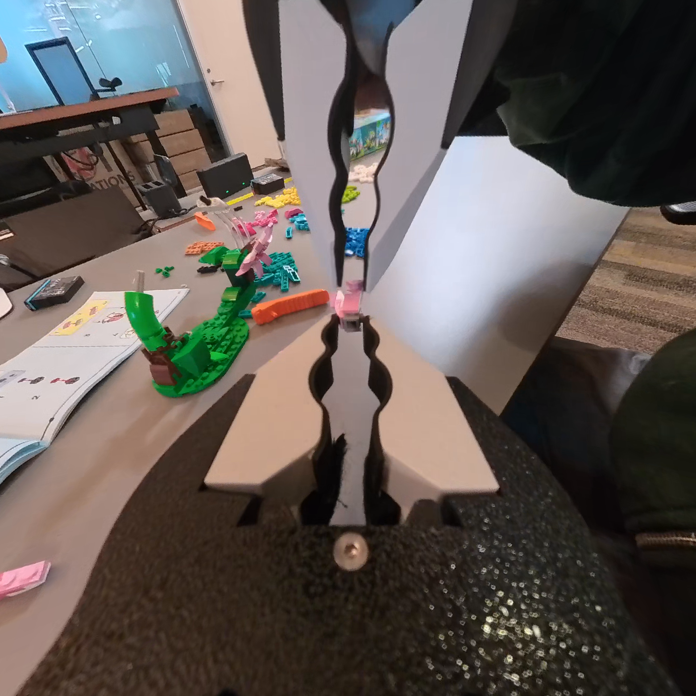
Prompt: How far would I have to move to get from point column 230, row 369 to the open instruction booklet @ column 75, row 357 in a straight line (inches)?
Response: Just about 6.2 in.

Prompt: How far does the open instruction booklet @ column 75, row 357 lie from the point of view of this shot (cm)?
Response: Its depth is about 26.7 cm.

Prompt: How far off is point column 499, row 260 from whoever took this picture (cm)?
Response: It's roughly 30.1 cm from the lens.

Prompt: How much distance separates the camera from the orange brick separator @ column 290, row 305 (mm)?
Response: Roughly 274 mm from the viewpoint.

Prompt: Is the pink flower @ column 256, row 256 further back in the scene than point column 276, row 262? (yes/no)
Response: No

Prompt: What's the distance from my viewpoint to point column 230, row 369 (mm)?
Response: The depth is 236 mm.

